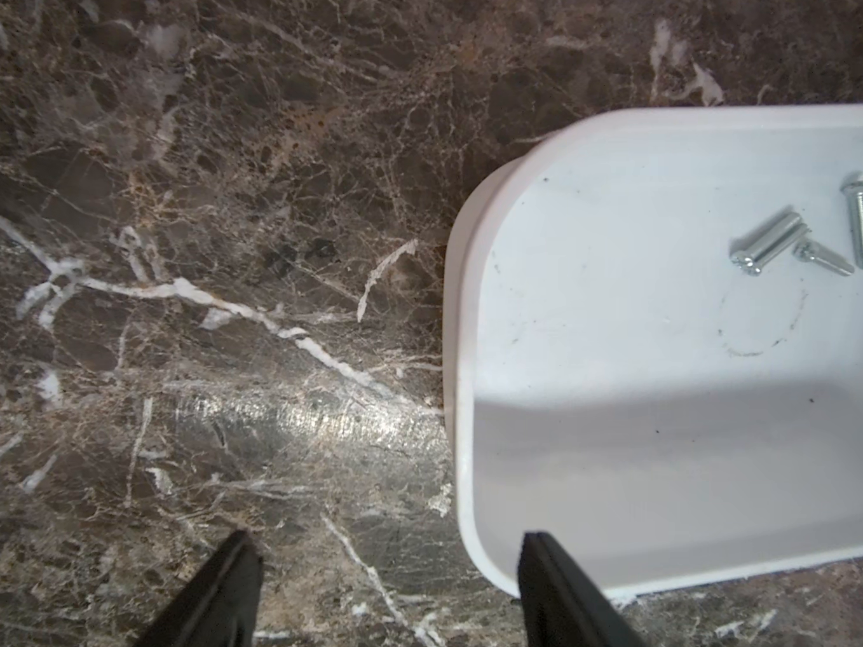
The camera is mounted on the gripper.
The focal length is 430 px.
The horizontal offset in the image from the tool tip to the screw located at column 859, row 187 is 0.216 metres to the right.
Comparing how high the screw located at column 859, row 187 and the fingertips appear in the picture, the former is higher.
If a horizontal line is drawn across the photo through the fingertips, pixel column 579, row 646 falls below it.
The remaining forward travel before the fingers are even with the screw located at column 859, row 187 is 0.137 metres.
